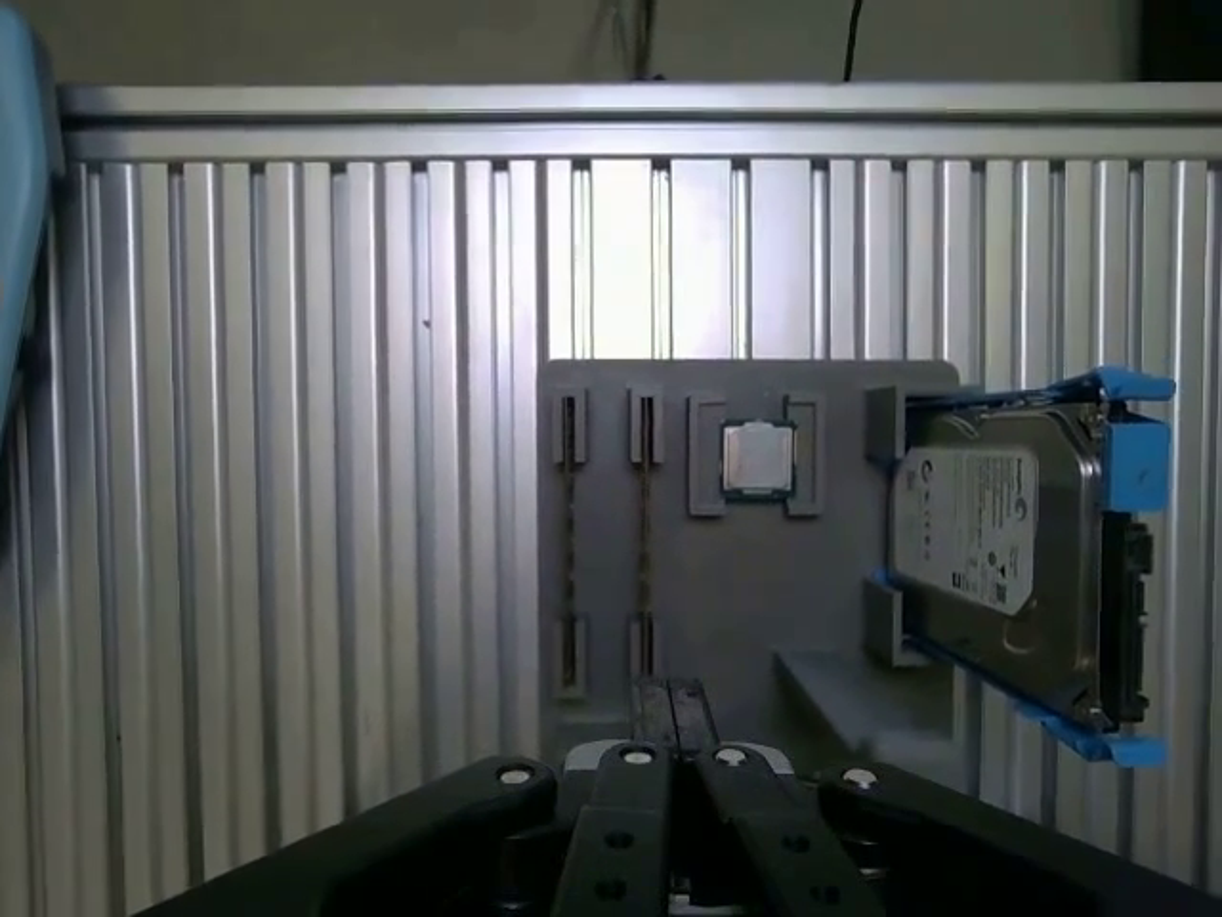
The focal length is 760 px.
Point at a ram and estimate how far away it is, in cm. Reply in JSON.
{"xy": [648, 551], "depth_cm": 36.7}
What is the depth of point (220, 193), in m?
0.369
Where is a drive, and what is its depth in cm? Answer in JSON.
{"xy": [1003, 554], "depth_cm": 26.8}
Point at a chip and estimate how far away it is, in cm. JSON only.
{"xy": [758, 461], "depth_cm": 35.7}
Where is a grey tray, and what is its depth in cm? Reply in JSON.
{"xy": [736, 612], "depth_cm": 37.0}
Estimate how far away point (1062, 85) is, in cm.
36.9
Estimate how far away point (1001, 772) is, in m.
0.384
